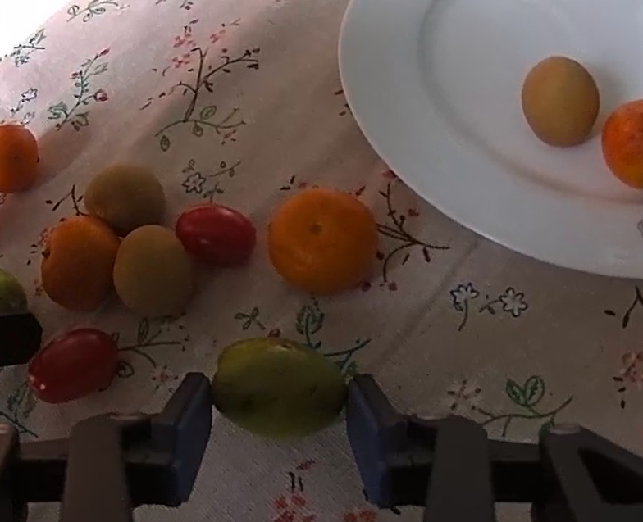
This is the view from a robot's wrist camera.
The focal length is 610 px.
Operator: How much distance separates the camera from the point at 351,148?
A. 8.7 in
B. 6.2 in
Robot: A
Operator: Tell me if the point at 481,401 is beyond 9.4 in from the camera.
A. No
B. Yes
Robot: A
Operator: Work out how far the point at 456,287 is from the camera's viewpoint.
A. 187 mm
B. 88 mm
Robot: A
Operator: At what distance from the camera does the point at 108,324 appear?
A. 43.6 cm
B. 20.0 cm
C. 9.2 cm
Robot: B
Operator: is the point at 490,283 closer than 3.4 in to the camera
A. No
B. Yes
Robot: A
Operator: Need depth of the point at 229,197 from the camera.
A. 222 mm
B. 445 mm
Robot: A
